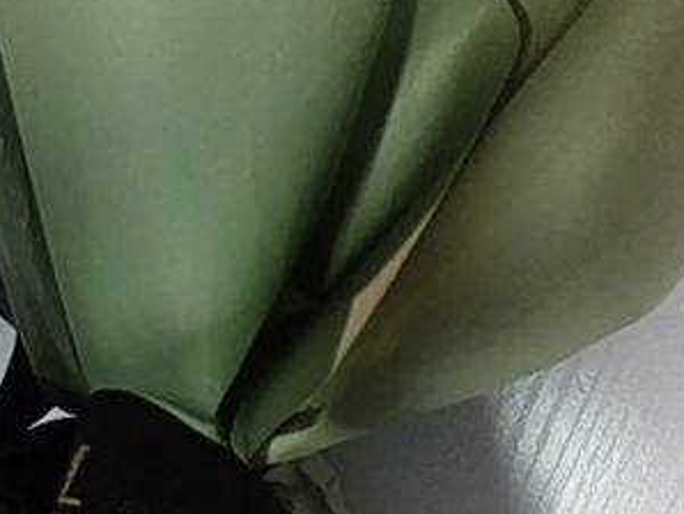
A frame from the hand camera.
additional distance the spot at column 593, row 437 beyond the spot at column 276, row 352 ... 5 centimetres
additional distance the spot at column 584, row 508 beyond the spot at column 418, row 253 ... 6 centimetres
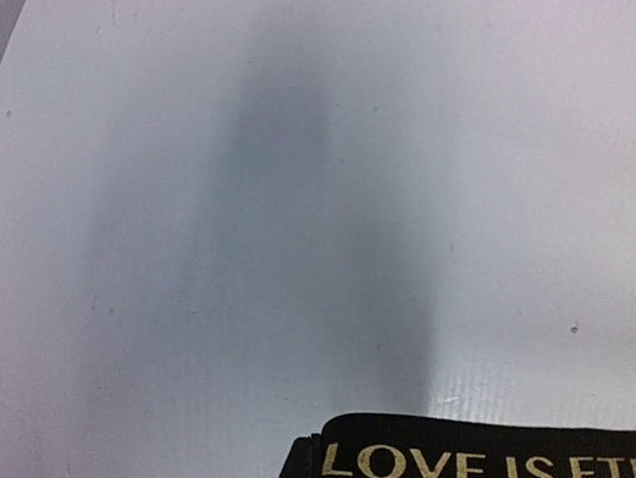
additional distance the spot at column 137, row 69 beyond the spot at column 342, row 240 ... 3 centimetres
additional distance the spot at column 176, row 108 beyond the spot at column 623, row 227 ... 4 centimetres
